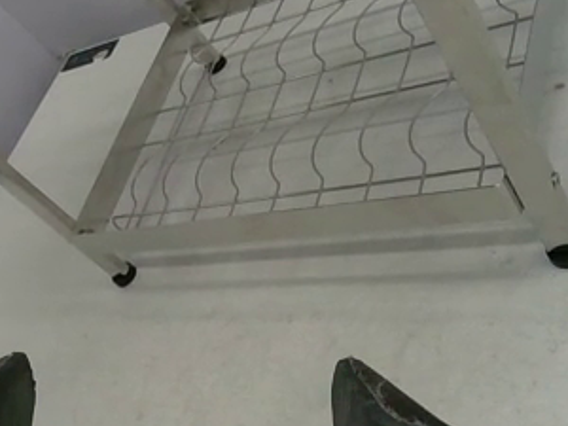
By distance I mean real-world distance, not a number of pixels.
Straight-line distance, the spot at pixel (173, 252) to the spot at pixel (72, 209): 20 centimetres.
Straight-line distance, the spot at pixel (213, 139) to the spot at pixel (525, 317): 38 centimetres.
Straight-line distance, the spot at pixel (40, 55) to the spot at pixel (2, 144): 15 centimetres.
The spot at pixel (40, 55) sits 109 centimetres from the camera.
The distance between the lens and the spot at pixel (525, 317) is 43 centimetres.
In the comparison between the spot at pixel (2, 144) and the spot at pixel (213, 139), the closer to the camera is the spot at pixel (213, 139).
